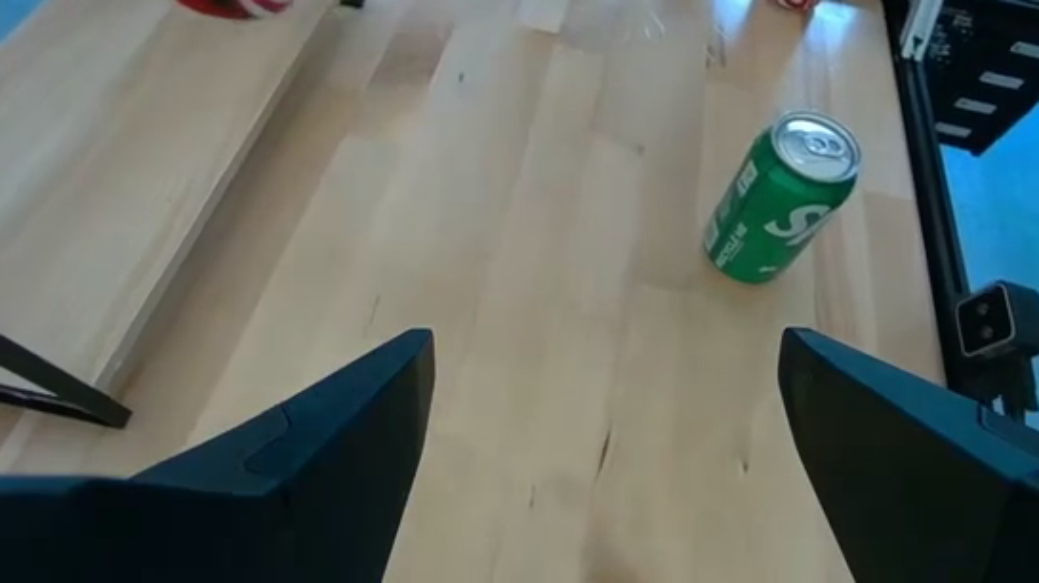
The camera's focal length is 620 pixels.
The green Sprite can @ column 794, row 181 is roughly 6.0 cm across.
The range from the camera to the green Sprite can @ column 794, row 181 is 35.6 cm.
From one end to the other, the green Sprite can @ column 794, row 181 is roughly 12.6 cm.
